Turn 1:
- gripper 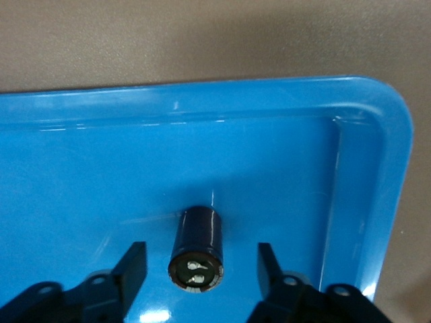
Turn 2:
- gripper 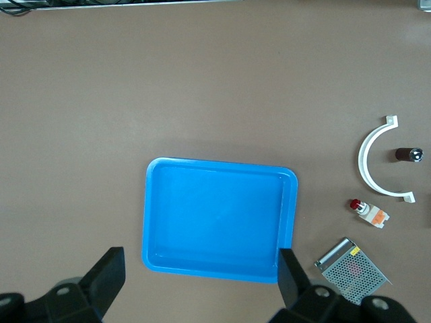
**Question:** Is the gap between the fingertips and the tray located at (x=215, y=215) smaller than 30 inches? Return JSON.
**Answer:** {"estimate": true}

